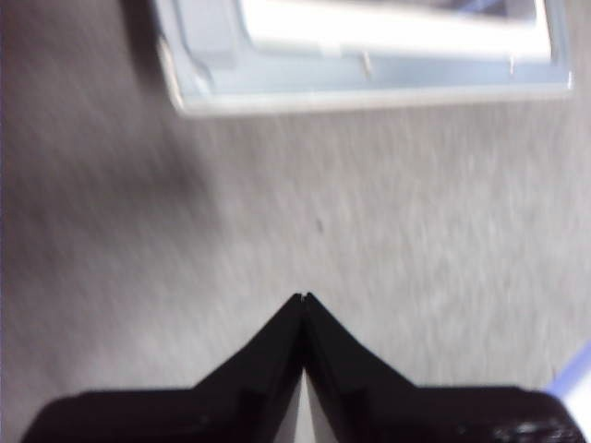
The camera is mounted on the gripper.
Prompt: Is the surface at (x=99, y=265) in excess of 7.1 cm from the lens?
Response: yep

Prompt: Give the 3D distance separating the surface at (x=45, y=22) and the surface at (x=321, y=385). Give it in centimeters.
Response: 15

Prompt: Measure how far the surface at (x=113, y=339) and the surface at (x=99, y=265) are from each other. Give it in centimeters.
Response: 3

